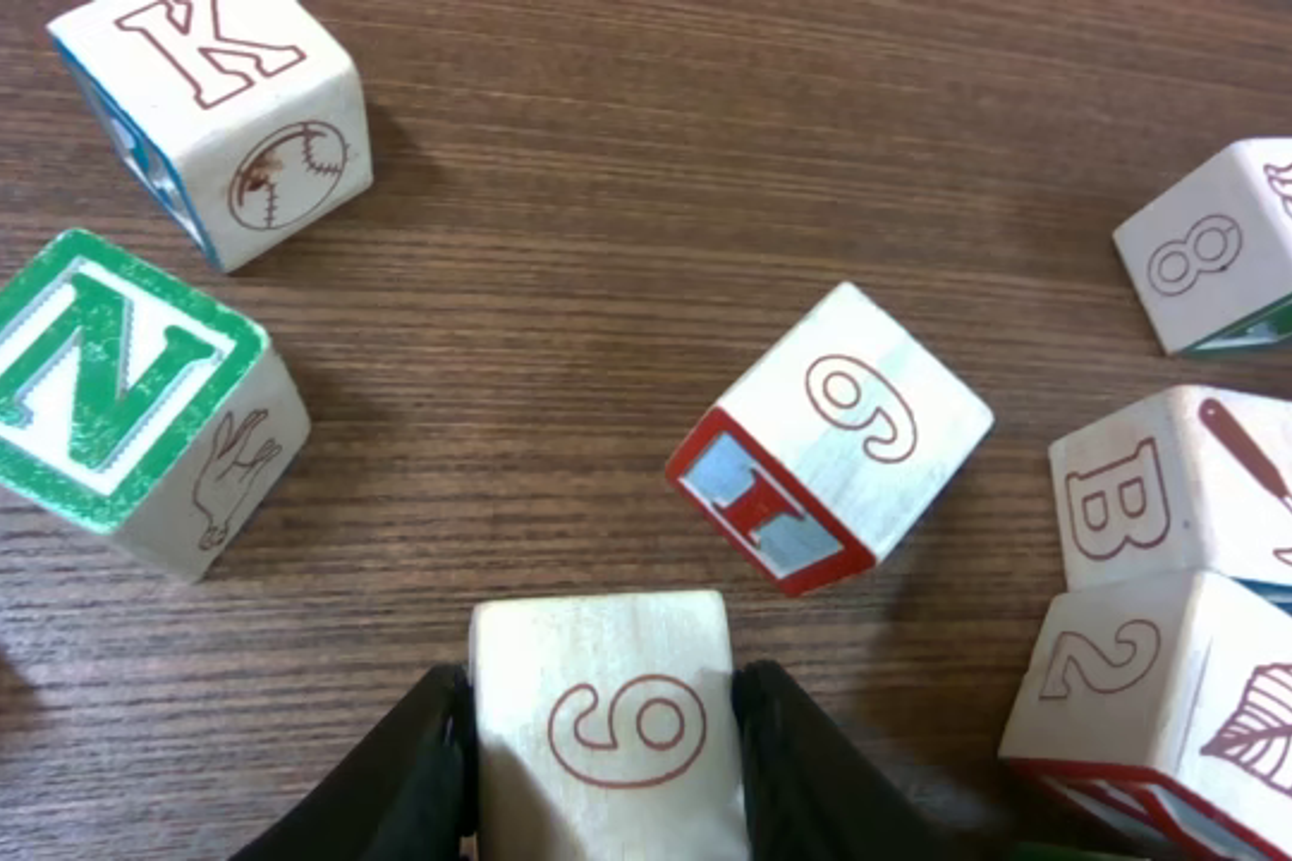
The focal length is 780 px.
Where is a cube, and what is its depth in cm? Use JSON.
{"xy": [106, 391], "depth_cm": 8.8}
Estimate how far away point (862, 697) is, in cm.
12.1
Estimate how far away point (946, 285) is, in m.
0.156
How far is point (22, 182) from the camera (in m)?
0.128
